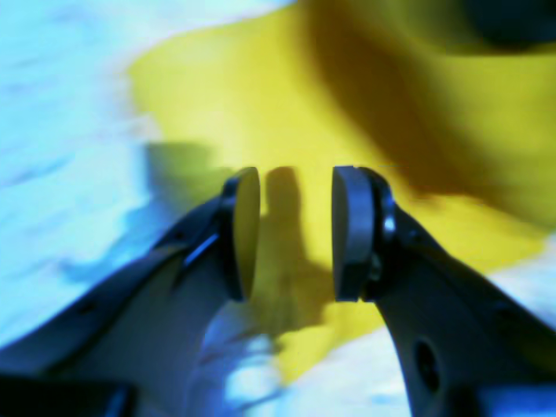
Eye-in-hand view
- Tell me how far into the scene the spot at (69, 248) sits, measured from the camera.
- Approximately 19.7 cm.
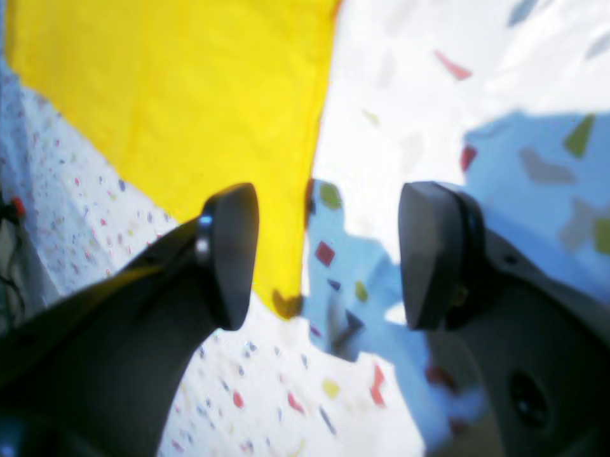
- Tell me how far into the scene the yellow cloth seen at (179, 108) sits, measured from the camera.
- Approximately 21.4 cm.
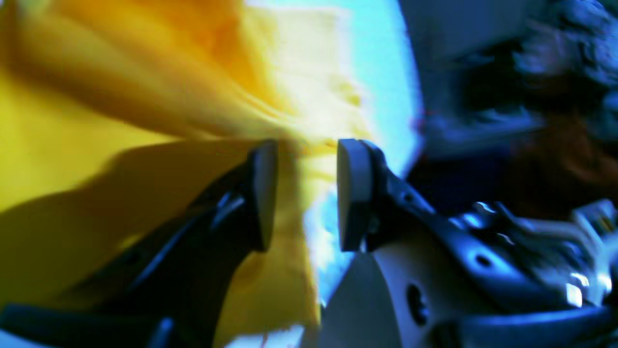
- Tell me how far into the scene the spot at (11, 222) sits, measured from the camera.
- Approximately 10.4 cm.
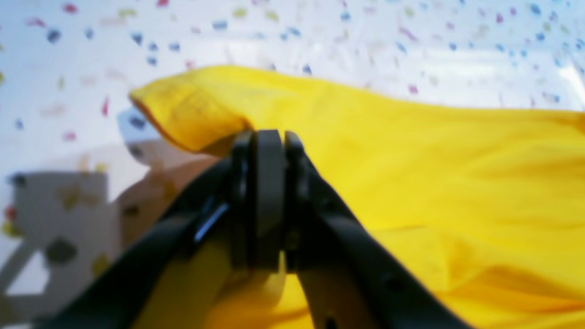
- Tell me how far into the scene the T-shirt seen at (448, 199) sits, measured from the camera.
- Approximately 21.9 cm.
